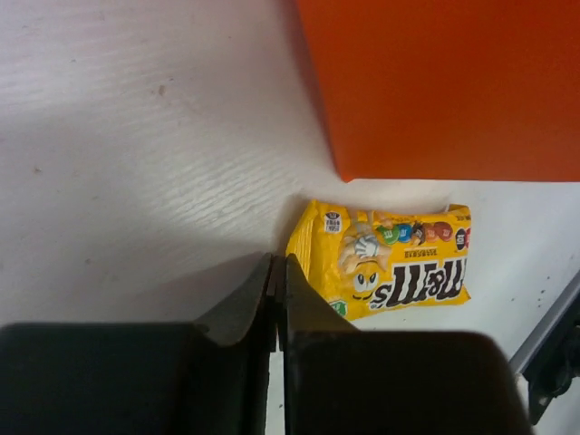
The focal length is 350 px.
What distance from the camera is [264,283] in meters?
0.11

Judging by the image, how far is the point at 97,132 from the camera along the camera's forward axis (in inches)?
4.22

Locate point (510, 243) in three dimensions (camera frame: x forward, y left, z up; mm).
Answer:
(286, -176, -19)

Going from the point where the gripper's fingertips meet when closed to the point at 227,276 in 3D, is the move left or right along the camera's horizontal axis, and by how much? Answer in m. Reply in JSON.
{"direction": "left", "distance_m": 0.019}

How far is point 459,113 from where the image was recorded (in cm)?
9.6

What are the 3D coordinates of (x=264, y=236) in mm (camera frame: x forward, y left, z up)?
(149, 13, -7)

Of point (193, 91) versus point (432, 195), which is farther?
point (432, 195)

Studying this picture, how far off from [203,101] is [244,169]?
29 millimetres

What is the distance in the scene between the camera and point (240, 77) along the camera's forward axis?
0.13 m

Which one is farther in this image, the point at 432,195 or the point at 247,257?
the point at 432,195

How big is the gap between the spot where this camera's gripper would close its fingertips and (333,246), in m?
0.03

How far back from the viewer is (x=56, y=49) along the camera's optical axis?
0.10 meters

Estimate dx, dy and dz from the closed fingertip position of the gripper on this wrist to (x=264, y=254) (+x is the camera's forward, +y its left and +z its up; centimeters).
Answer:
(0.2, 0.5, 1.0)

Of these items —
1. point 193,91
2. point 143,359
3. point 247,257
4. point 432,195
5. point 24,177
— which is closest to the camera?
point 143,359

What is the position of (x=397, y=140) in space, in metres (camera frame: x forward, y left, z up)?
(0.120, -0.035, 0.027)

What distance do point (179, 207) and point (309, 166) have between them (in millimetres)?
59

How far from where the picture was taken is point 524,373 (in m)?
0.35

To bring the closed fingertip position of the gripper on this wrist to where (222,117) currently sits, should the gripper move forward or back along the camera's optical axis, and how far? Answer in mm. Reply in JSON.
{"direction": "back", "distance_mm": 19}

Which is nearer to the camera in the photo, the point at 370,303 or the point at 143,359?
the point at 143,359

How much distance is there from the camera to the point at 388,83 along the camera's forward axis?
107 mm

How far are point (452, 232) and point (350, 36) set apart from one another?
124mm

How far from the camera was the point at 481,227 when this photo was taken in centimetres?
25.5

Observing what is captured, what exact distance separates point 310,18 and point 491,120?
66 mm

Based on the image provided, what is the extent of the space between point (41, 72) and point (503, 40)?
0.384 feet

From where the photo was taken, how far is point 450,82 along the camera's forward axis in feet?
0.30

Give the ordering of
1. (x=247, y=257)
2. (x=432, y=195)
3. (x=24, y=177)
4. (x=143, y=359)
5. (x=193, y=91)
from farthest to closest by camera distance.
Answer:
(x=432, y=195) → (x=247, y=257) → (x=193, y=91) → (x=24, y=177) → (x=143, y=359)

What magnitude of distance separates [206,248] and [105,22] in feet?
0.26
